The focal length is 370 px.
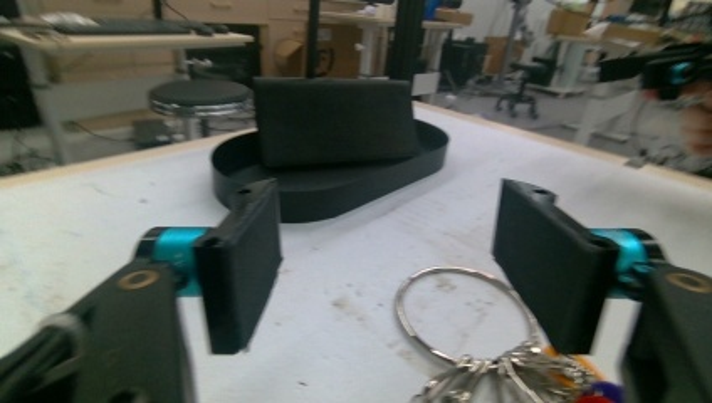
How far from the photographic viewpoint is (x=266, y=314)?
0.21m

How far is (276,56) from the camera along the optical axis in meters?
2.66

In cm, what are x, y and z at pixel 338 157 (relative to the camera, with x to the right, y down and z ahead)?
(-2.0, -4.9, 40.5)

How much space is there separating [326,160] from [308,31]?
5.56 inches

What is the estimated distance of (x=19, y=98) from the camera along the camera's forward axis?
6.101 ft

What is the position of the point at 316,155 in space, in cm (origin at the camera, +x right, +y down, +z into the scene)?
(-4.3, -5.0, 39.6)

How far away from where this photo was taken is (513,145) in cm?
53.4

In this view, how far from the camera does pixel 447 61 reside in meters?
3.63

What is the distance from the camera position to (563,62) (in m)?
4.24

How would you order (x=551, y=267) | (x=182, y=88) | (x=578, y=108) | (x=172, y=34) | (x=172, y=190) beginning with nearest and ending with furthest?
(x=551, y=267)
(x=172, y=190)
(x=182, y=88)
(x=172, y=34)
(x=578, y=108)

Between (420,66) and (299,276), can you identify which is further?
(420,66)

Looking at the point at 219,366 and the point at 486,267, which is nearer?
the point at 219,366

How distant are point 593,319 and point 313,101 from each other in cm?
36.0

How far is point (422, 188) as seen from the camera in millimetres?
382

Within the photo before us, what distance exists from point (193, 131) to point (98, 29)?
2.227 feet

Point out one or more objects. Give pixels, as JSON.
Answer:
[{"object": "ring", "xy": [457, 316]}]

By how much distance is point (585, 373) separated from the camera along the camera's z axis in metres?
0.17

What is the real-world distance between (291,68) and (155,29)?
1.28 meters
